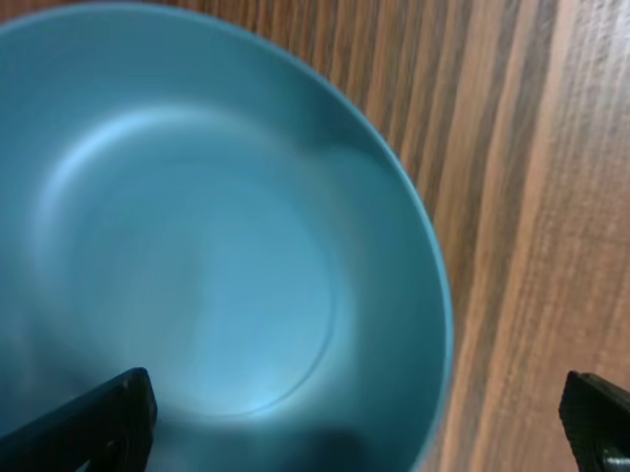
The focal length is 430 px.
> What is the projected distance from the fingertips to the blue bowl at pixel [193, 235] along the approach direction, in cm? Digits only.
8.9
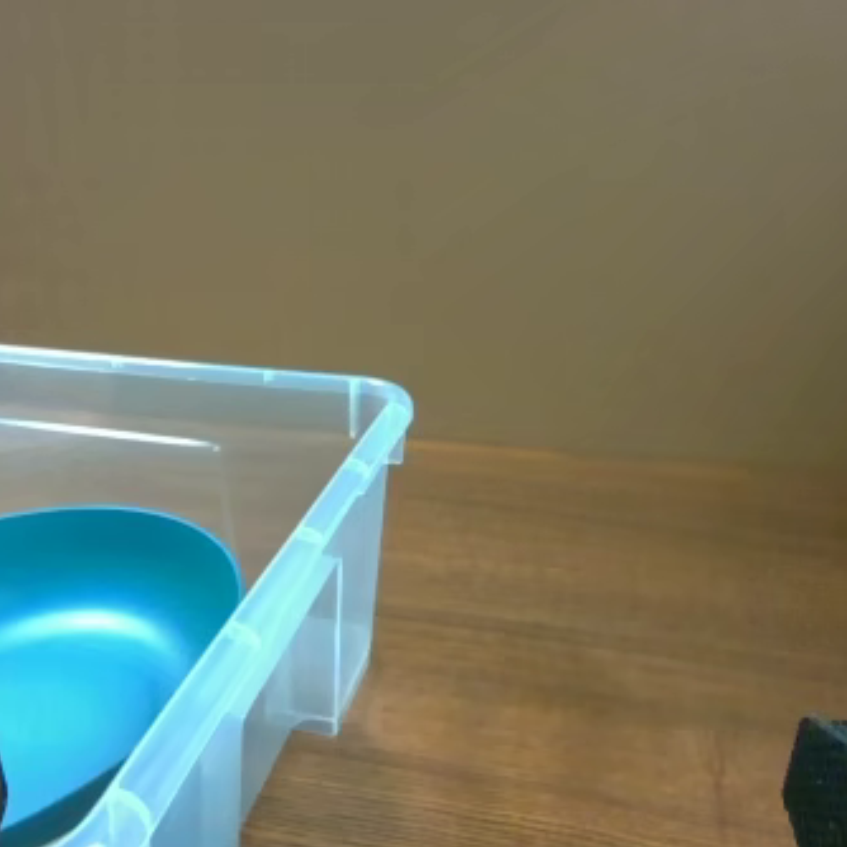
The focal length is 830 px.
> What is the projected distance from the fingertips to the blue bowl at pixel [36, 620] along the approach direction, in cm? Digits only.
23.6
